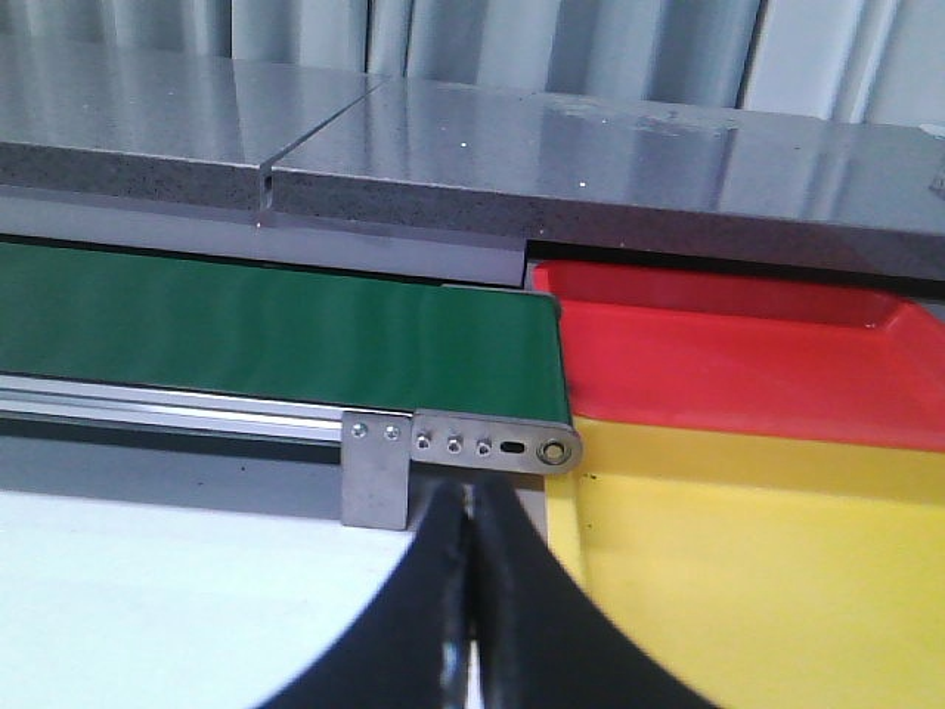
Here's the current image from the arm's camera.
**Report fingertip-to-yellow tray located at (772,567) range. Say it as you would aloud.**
Thirty centimetres.

